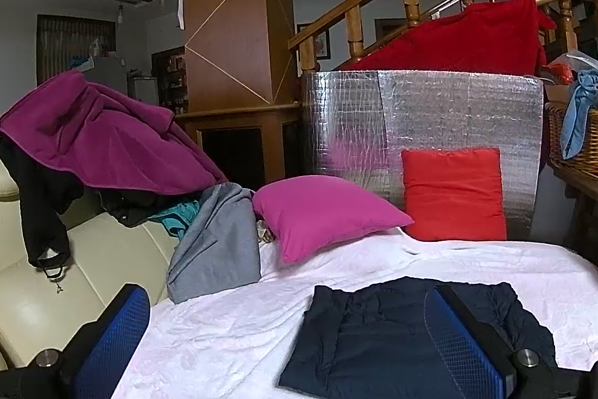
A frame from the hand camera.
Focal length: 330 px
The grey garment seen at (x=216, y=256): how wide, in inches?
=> 9.4
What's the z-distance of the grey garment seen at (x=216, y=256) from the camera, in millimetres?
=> 898
